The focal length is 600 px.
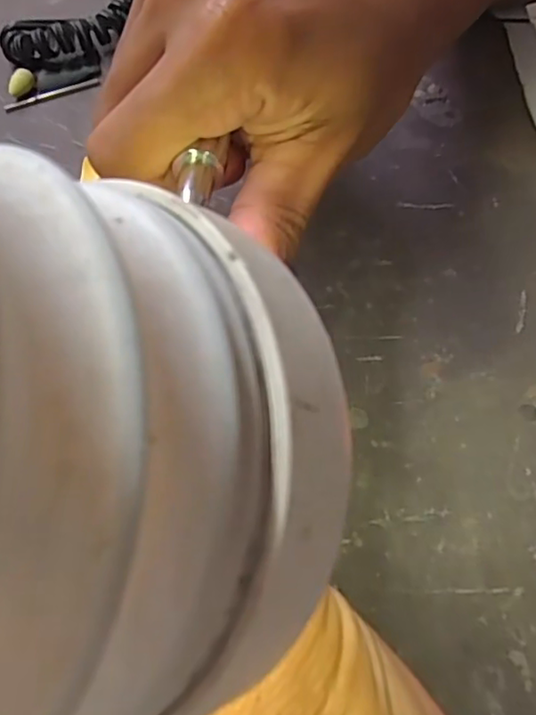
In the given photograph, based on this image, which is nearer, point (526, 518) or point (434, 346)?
point (526, 518)

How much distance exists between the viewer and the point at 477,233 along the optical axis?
0.742 ft

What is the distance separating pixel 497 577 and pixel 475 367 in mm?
60

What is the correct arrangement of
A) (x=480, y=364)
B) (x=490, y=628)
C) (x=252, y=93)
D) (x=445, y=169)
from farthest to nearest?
(x=445, y=169) > (x=480, y=364) > (x=490, y=628) > (x=252, y=93)

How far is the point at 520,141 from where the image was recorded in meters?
0.25

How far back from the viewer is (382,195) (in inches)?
9.13

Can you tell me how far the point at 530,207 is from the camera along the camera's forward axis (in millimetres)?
232

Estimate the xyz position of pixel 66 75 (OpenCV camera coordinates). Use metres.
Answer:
(-0.094, -0.132, 0.255)

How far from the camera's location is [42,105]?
250mm

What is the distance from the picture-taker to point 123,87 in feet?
0.48

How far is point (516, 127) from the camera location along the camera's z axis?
0.25m

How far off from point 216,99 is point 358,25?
0.141 ft

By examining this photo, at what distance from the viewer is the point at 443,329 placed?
0.21 m

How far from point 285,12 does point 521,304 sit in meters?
0.13

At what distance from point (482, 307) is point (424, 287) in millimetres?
20

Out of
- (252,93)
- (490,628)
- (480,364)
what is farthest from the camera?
(480,364)

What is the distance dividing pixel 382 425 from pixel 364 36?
0.11 m

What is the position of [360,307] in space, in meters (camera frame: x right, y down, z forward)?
(0.031, -0.019, 0.212)

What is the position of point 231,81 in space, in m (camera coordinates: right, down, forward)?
(-0.008, -0.063, 0.128)

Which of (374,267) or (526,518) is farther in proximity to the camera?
(374,267)

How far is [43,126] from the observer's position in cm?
24.4

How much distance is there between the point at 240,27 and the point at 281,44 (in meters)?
0.01

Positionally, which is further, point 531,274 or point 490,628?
point 531,274
